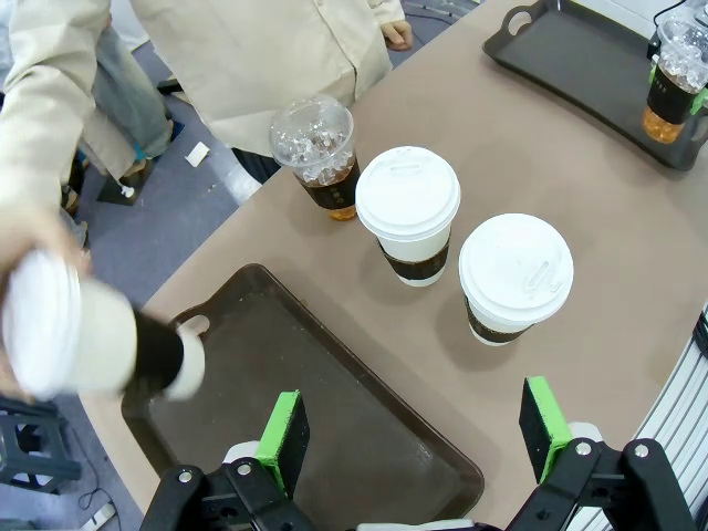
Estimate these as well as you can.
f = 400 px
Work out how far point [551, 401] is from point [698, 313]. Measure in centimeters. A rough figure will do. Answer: 45 cm.
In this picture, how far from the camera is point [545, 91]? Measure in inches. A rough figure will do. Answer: 21 in.
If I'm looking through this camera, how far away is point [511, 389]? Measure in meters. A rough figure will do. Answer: 0.40 m.
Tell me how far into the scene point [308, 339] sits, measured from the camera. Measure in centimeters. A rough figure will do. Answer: 47 cm.
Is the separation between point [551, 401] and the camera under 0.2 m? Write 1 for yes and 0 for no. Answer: 1
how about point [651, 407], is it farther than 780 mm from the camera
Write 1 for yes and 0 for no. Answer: 0
